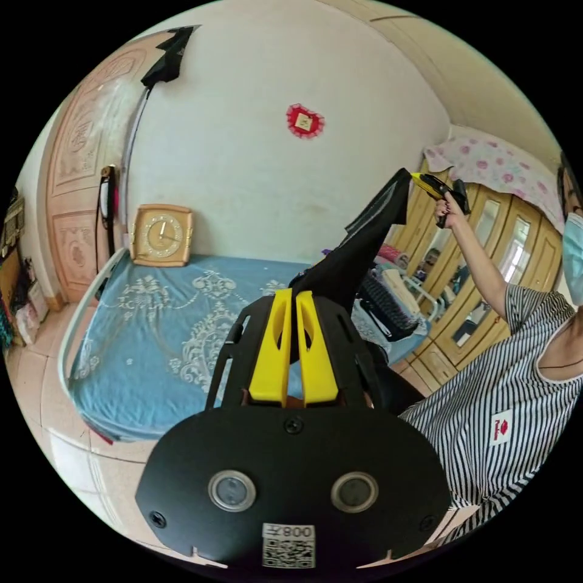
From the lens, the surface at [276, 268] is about 157 cm away.
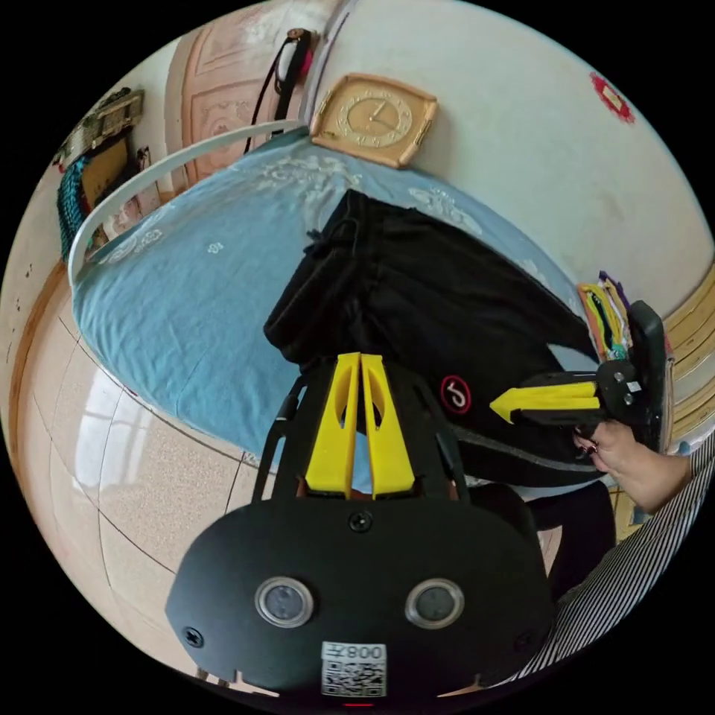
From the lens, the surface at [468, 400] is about 29 cm away.
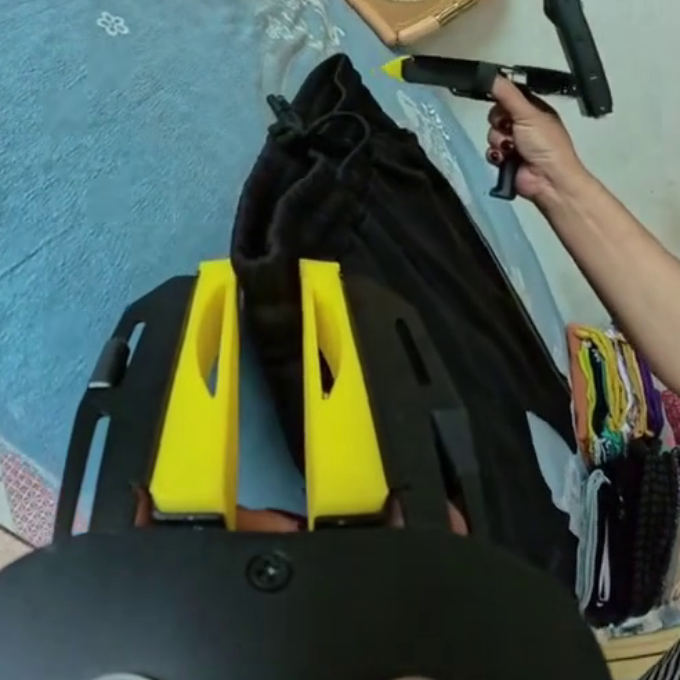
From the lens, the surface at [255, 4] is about 38 cm away.
